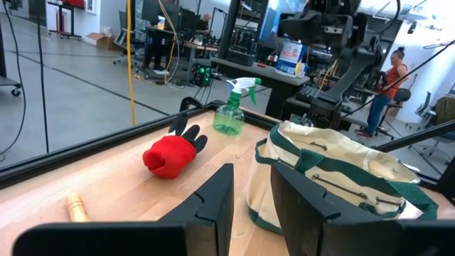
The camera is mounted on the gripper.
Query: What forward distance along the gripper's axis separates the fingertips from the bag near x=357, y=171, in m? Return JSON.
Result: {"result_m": 0.122}
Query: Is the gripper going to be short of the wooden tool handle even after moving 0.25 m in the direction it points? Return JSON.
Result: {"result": false}
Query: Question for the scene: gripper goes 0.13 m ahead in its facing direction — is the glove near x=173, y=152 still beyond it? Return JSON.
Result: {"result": true}
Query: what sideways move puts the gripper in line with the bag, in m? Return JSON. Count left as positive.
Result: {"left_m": -0.129}
